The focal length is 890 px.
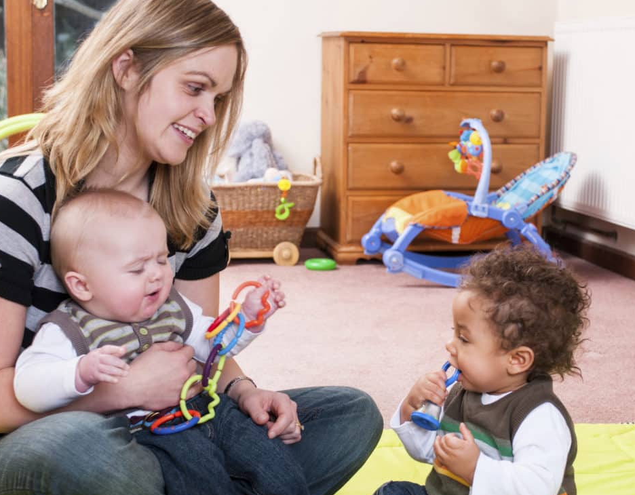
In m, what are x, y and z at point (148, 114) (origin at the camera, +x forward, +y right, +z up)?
(1.30, -0.25, 0.19)

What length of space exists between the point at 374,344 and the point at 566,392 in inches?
24.0

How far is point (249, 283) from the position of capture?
133cm

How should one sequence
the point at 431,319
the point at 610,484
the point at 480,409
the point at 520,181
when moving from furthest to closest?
the point at 520,181
the point at 431,319
the point at 610,484
the point at 480,409

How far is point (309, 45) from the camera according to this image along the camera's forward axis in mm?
3993

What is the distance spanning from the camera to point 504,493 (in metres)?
1.15

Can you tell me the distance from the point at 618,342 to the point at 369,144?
1418mm

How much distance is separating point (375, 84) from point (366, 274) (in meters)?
0.77

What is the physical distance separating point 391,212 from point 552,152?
3.26ft

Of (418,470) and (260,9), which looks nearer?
(418,470)

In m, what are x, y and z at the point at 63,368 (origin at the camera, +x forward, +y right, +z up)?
(1.14, -0.32, -0.15)

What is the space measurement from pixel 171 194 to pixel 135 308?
233mm

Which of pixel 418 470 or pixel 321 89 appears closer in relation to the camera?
pixel 418 470

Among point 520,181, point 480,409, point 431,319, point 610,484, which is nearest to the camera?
point 480,409

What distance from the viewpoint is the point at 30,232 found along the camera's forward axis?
1.21 m

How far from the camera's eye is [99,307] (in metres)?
1.24

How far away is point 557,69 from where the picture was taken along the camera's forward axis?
3.95 m

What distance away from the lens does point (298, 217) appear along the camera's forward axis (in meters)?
3.73

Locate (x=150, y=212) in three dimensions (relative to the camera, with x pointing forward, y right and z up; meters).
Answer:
(1.29, -0.24, 0.05)

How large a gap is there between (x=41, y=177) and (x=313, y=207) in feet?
8.33

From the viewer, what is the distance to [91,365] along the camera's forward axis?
111 cm

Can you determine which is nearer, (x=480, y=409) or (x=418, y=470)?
(x=480, y=409)

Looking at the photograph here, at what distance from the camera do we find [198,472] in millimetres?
1234
